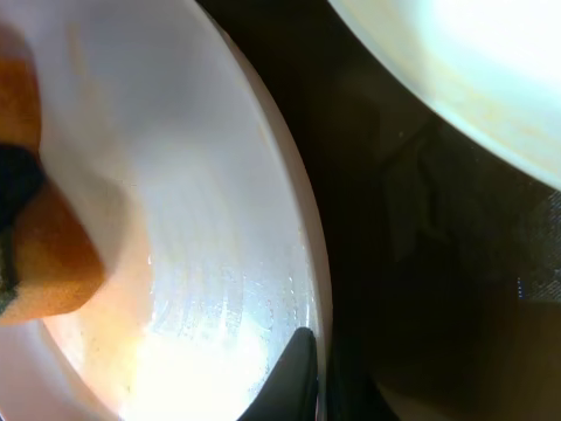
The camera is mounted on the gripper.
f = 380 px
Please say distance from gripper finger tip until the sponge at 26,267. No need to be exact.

10 cm.

